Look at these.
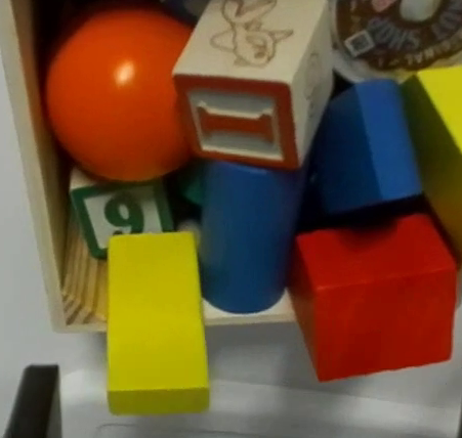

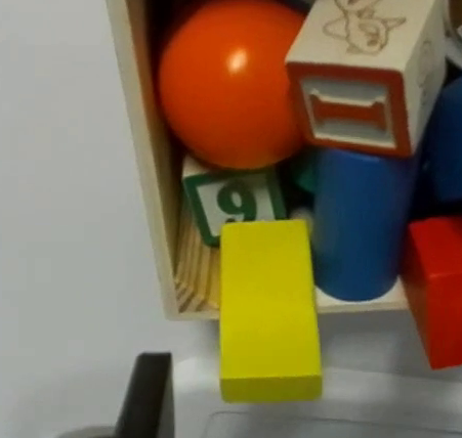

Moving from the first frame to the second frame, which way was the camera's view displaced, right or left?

left

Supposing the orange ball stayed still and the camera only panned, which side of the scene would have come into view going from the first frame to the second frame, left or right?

left

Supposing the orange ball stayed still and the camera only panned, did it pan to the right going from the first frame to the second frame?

no

